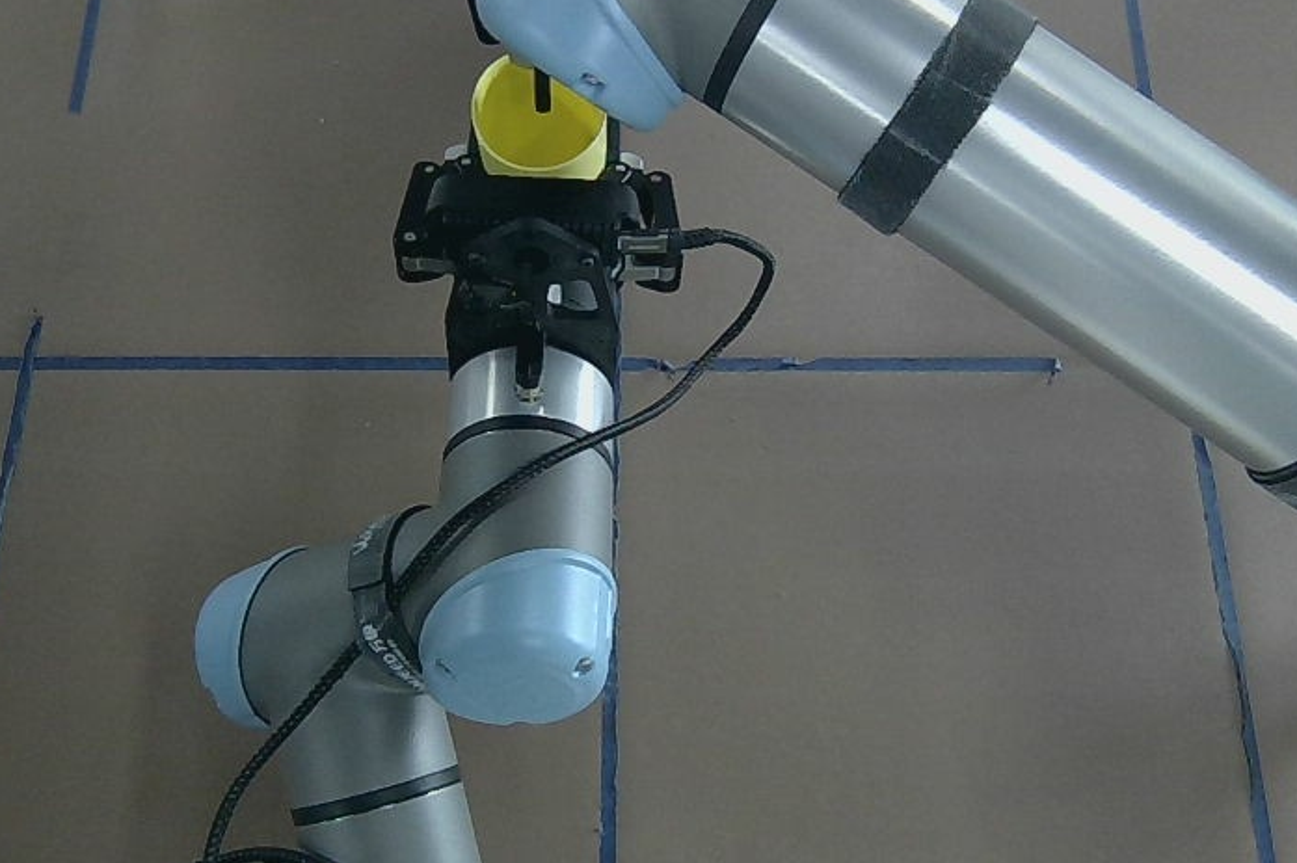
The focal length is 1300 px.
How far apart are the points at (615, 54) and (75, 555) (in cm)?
59.6
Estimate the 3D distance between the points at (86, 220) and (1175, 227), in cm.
79.1
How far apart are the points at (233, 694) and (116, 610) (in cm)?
30.0
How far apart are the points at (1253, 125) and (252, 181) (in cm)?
74.2
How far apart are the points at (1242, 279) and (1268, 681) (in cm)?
51.7
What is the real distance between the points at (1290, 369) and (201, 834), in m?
0.650
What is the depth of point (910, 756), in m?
0.801
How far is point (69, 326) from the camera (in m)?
0.900
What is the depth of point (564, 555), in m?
0.512
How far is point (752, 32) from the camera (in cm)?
39.1
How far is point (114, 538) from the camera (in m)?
0.852
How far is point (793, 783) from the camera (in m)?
0.796
